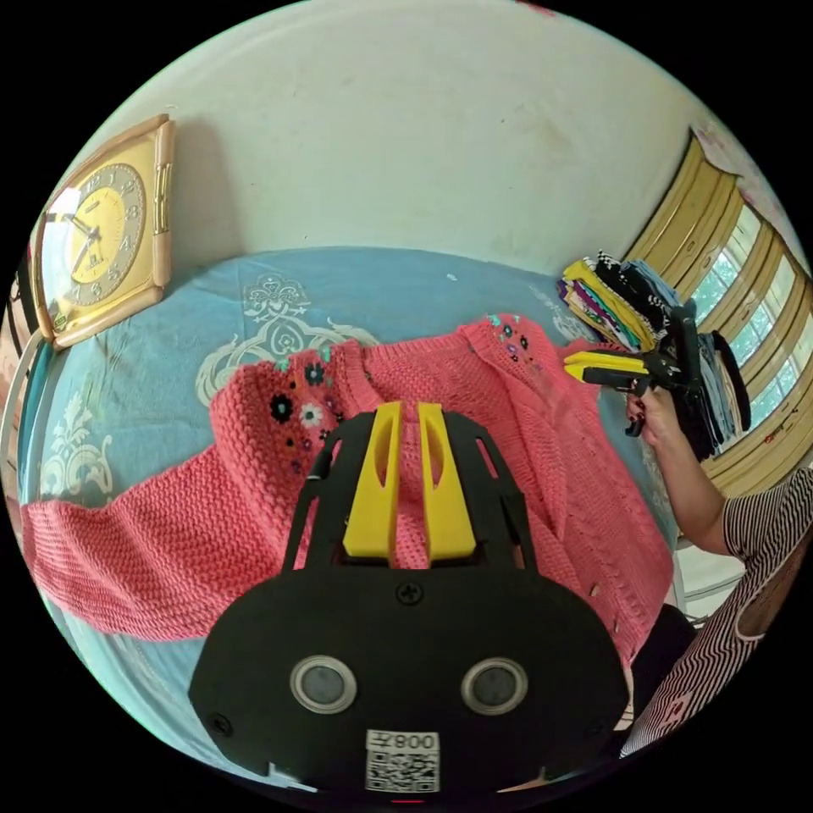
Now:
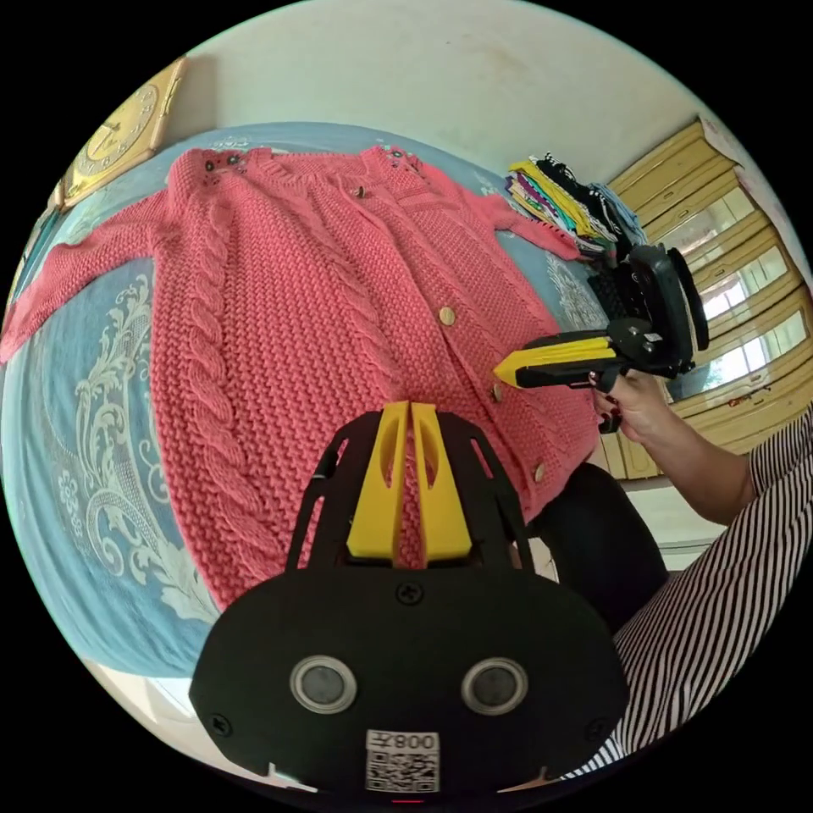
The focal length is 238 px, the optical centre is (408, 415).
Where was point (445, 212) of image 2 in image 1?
[564, 424]
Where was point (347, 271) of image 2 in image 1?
hidden
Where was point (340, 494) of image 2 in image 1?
on the gripper
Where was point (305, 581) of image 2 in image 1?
on the gripper
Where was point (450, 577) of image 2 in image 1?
on the gripper
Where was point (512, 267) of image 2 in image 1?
[617, 468]
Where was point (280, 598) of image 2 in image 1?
on the gripper
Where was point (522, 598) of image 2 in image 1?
on the gripper
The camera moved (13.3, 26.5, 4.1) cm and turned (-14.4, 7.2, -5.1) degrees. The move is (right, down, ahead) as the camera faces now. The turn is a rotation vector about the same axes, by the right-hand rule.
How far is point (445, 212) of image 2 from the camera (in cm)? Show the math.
Match in image 1: (564, 424)
Lens distortion: too large to triangulate
Estimated depth ≈ 28.6 cm
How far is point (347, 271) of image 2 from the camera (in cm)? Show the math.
Match in image 1: hidden, so can't triangulate
Estimated depth ≈ 18.9 cm
